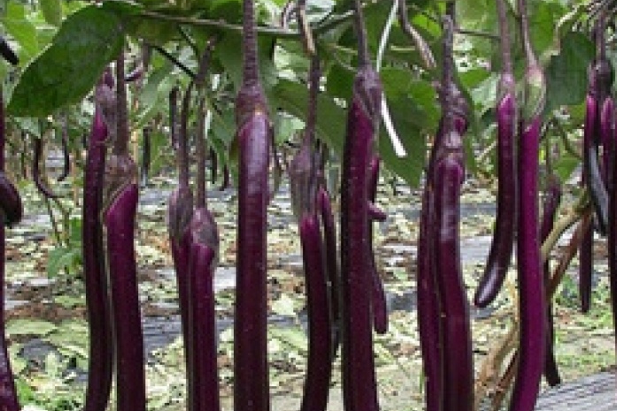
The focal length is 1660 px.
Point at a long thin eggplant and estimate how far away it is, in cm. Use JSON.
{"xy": [454, 330], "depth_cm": 124.2}
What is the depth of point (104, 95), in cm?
139.2
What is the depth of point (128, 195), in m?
1.255
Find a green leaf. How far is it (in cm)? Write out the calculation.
Pixel: (69, 63)
Endpoints: (19, 115), (115, 13)
Size in the image = sqrt((115 - 19)^2 + (115 - 13)^2) = 140 px
Actual size: about 11.6 cm
Distance from the camera = focal length * actual size / size in the image = 1660 * 11.6 / 140 = 137.5 cm
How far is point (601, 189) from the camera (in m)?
1.563
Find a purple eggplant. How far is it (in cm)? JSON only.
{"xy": [363, 337], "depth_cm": 121.1}
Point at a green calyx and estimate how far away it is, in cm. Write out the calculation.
Pixel: (533, 94)
Endpoints: (530, 120), (536, 65)
Size in the image = sqrt((536 - 530)^2 + (120 - 65)^2) = 55 px
Actual size: about 4.4 cm
Distance from the camera = focal length * actual size / size in the image = 1660 * 4.4 / 55 = 132.8 cm
